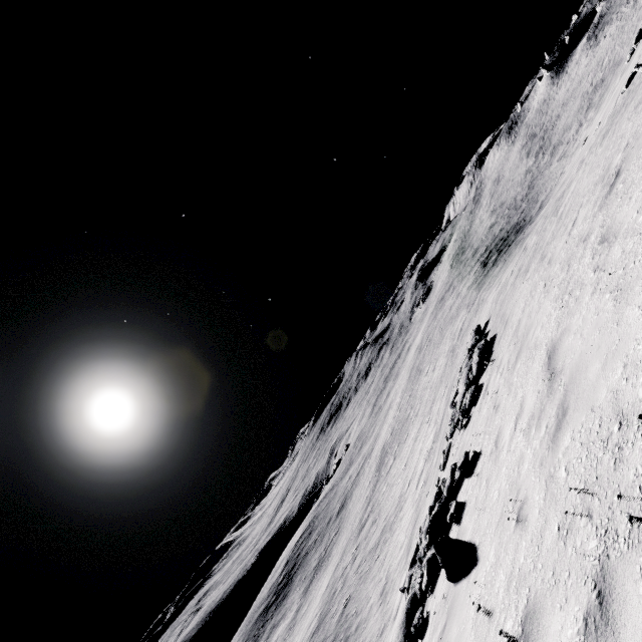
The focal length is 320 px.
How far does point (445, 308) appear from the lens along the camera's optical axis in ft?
168

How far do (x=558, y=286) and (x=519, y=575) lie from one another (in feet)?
19.2

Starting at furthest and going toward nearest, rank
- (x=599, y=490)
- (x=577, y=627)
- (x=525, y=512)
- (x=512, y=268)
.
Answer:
(x=512, y=268) > (x=525, y=512) > (x=599, y=490) > (x=577, y=627)

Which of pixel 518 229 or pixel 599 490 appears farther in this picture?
pixel 518 229

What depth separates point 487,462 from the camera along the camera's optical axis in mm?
6711

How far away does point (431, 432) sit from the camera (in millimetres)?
24766

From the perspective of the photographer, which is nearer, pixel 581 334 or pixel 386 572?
pixel 581 334

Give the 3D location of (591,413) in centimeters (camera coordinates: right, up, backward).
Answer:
(276, -95, -328)

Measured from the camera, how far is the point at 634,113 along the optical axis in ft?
26.2

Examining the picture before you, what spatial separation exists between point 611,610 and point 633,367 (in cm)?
190

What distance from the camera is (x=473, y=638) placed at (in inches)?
155

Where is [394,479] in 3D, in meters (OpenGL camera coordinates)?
(6.77, -14.60, -29.48)

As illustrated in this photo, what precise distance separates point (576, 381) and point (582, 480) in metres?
1.46

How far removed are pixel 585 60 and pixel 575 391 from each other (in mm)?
91409

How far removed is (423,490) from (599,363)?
64.4 feet

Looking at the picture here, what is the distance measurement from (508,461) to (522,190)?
230 feet

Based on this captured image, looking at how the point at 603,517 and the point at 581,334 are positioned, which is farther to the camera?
the point at 581,334

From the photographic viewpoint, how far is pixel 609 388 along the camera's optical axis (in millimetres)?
3127

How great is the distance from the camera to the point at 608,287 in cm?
429

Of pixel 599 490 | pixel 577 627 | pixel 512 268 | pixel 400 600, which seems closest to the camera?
pixel 577 627

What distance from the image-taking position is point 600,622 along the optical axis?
6.82 feet

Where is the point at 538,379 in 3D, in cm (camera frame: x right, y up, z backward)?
(377, -102, -558)

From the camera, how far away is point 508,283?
16922 mm
